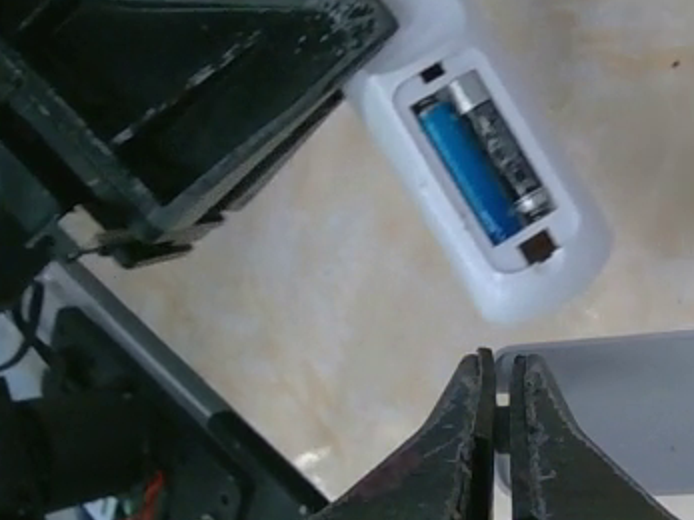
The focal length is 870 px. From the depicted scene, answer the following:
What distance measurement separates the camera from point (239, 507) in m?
0.47

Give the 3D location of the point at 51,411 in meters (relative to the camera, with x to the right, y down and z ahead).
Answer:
(-0.149, 0.078, 0.489)

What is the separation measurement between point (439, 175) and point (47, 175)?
99 millimetres

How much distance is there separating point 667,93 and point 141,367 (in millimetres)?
347

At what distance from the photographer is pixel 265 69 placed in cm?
23.7

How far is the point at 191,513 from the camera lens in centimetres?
49.5

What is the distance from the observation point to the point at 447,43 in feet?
0.80

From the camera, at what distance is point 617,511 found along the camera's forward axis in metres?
0.08

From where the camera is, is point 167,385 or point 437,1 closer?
point 437,1

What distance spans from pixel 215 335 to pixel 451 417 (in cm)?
38.7

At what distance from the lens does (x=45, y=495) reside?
1.553 ft

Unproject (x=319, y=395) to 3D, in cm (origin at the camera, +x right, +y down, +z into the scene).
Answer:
(-1.1, 6.5, 43.1)

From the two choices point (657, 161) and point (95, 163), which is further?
point (657, 161)

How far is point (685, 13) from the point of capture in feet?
0.92

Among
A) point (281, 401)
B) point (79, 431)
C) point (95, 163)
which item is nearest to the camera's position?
point (95, 163)

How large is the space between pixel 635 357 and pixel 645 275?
165 millimetres

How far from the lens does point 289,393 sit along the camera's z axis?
44.6cm
